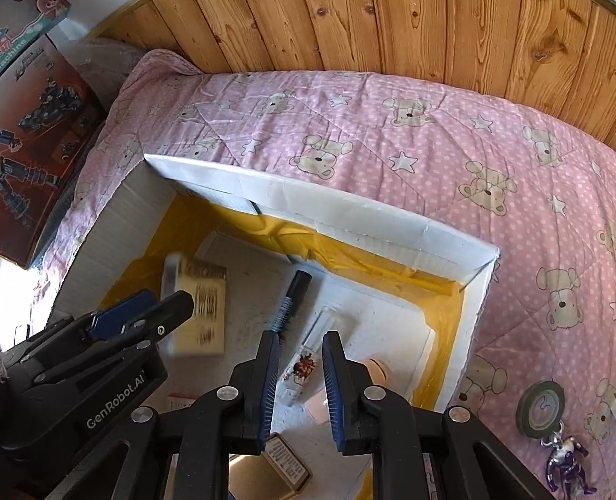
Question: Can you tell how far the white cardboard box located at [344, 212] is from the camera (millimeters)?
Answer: 122 mm.

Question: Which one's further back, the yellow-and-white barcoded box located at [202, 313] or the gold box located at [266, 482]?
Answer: The yellow-and-white barcoded box.

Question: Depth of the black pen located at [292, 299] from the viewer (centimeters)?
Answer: 21.8 cm.

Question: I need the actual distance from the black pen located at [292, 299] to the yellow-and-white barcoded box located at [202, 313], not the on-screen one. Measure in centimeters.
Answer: 7.2 cm.

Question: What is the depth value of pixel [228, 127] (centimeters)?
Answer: 35.2 cm.

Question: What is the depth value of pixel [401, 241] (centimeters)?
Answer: 12.0 cm.

